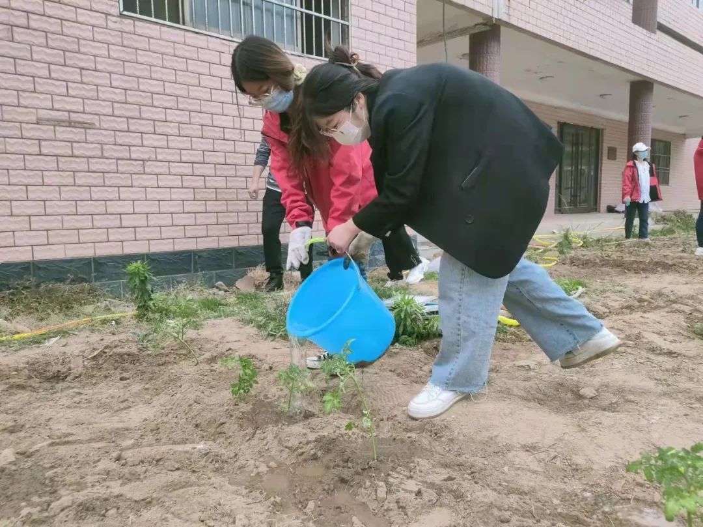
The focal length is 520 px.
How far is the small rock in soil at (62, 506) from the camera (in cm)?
135.3
